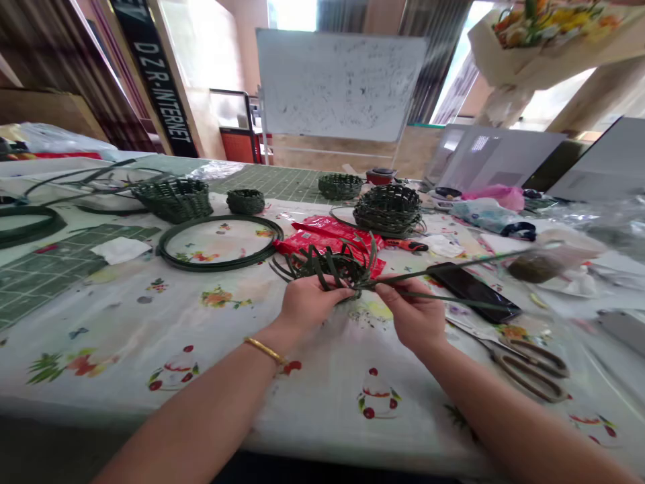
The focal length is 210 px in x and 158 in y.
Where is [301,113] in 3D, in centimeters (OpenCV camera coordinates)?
(-17.2, -143.0, 178.9)

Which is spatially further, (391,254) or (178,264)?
(391,254)

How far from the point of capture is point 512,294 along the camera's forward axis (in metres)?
0.417

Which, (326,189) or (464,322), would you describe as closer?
(464,322)

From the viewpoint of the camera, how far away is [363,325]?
0.331m

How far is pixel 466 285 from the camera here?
1.403 feet

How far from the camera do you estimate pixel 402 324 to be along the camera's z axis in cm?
23.8

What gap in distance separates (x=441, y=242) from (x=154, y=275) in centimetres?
66.2

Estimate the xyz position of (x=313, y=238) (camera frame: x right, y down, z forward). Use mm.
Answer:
(-21, -9, 480)

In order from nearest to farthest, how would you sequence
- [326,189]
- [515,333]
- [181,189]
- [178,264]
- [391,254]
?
[515,333], [178,264], [391,254], [181,189], [326,189]

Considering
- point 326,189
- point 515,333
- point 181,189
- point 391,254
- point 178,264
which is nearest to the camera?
point 515,333

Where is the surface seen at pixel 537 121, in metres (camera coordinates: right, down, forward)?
(2.049, -1.525, 1.982)

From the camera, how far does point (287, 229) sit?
588 millimetres

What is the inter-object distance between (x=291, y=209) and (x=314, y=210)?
7.5cm

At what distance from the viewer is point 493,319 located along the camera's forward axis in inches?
14.19

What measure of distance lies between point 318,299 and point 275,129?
220.8 cm

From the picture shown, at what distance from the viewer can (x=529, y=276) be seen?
0.450 meters

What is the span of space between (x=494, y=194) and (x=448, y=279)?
67.0cm

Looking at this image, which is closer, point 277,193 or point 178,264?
point 178,264

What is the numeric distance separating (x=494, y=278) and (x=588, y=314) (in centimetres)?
15.8

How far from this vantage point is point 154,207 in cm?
51.5

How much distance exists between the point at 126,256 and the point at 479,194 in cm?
118.3

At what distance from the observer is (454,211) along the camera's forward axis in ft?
2.437
